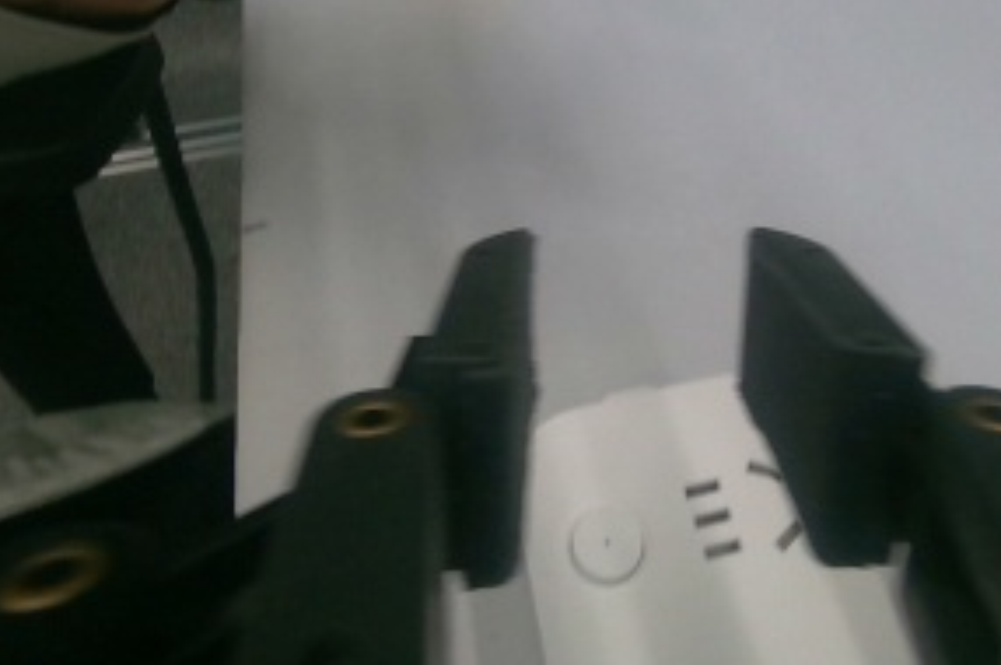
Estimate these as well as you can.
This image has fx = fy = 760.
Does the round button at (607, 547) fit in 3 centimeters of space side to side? yes
